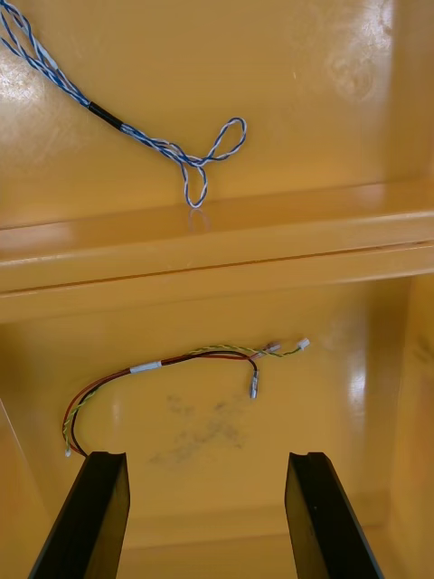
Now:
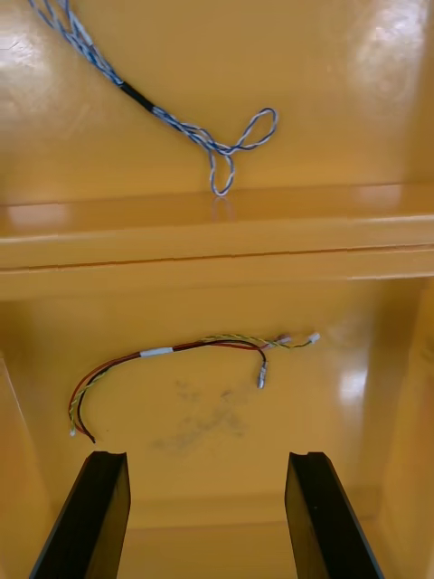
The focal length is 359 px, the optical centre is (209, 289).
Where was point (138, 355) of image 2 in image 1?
[128, 372]
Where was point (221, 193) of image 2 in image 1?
[195, 205]
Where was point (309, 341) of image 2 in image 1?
[299, 348]
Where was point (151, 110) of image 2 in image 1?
[120, 128]
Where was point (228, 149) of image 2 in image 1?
[199, 161]
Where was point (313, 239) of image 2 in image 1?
[284, 246]
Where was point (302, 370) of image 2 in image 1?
[295, 377]
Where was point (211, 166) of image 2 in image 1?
[184, 179]
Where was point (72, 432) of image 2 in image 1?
[68, 453]
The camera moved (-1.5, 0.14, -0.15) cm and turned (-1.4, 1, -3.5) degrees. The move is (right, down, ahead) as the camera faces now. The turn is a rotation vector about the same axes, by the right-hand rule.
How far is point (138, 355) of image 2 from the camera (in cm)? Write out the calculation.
In image 1: (128, 372)
Lens distortion: small
Without the rotation = (128, 372) rotated by (1.4, -1, 3.5) degrees = (117, 358)
Disparity in x = 117 - 138 = -21 px
Pixels from centre = 117 - 209 = -92 px
Depth = (focal length * move right - pixels from centre * move ahead) / disparity = (359 * (-1.5) - (-92) * (-0.15)) / (-21) = (-538.5 - 13.8) / (-21) = -552.3 / (-21) = 26.3 cm
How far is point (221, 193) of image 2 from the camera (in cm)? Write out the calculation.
In image 1: (195, 205)
Lens distortion: small
Without the rotation = (195, 205) rotated by (1.4, -1, 3.5) degrees = (194, 195)
Disparity in x = 194 - 221 = -27 px
Pixels from centre = 194 - 209 = -15 px
Depth = (focal length * move right - pixels from centre * move ahead) / disparity = (359 * (-1.5) - (-15) * (-0.15)) / (-27) = (-538.5 - 2.25) / (-27) = -540.75 / (-27) = 20.0 cm
